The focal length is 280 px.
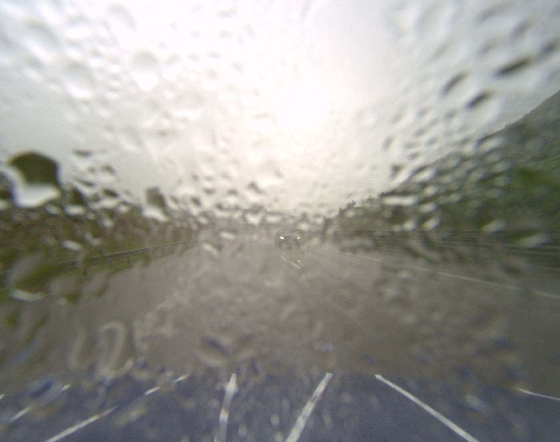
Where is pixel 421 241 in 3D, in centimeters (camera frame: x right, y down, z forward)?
(853, 134, 1925)

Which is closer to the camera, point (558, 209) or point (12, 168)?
point (12, 168)

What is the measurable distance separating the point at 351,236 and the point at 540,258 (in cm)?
1853

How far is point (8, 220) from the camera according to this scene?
13.3m

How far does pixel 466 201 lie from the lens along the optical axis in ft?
167

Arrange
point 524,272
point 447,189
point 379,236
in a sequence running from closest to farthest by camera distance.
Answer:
point 524,272 < point 379,236 < point 447,189

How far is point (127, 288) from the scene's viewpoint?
25.7 feet

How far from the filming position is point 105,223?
79.8 feet

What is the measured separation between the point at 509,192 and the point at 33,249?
5396cm

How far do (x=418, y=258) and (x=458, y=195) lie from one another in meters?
44.4

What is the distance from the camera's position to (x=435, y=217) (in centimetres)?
5794

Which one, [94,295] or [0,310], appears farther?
[94,295]

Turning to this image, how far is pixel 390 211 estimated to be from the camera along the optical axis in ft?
275

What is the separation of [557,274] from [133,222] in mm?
34285

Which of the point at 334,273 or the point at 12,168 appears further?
the point at 12,168

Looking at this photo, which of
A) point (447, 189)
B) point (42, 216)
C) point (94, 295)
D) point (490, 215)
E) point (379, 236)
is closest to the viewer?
point (94, 295)

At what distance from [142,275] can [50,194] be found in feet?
51.6

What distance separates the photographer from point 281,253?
63.3ft

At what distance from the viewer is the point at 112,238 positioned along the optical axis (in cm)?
2105

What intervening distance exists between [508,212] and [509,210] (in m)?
0.37

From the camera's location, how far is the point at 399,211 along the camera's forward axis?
7161 centimetres

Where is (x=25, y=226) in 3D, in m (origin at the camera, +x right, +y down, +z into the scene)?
(-14.70, 0.28, 13.91)

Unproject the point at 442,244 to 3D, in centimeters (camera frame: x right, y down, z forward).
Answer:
(796, 127, 1567)
